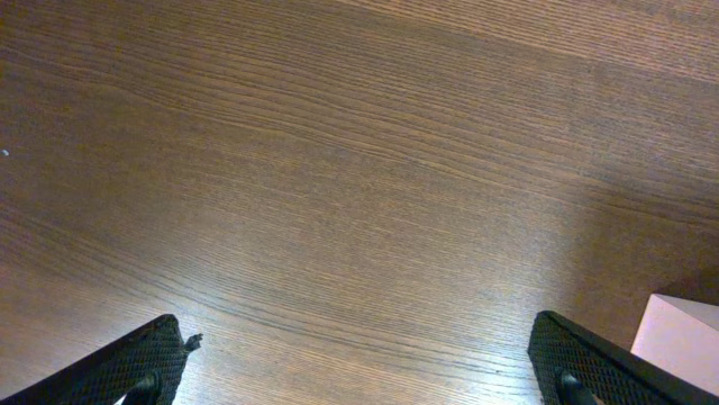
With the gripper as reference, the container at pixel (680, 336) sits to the right.
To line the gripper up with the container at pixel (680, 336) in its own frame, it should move 212 millimetres to the right and 113 millimetres down.
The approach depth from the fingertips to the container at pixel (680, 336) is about 107 millimetres.
